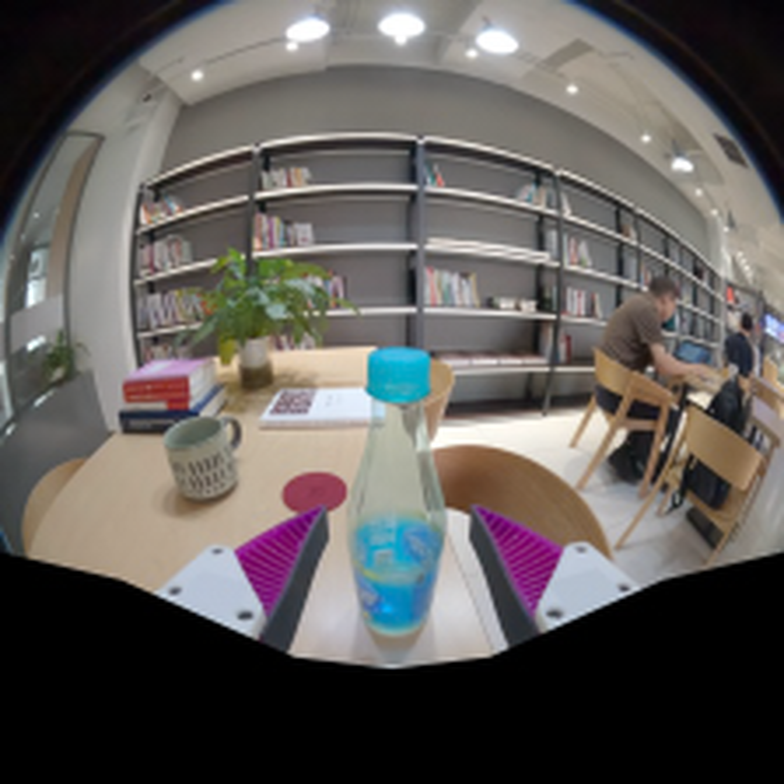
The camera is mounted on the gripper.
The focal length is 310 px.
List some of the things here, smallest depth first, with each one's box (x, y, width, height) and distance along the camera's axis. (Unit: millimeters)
clear bottle: [346, 346, 98, 291]; 153 mm
patterned ceramic mug: [164, 416, 78, 84]; 321 mm
red round coaster: [284, 472, 62, 39]; 386 mm
stack of books: [119, 357, 109, 77]; 495 mm
wooden chair: [434, 444, 178, 116]; 501 mm
white book: [259, 388, 112, 42]; 602 mm
wooden chair: [424, 360, 31, 81]; 986 mm
wooden chair: [570, 350, 102, 147]; 1123 mm
stack of books: [136, 234, 56, 42]; 1597 mm
stack of books: [262, 168, 50, 21]; 1604 mm
stack of books: [252, 214, 63, 38]; 1688 mm
stack of books: [424, 266, 56, 42]; 1978 mm
stack of books: [430, 350, 116, 18]; 2160 mm

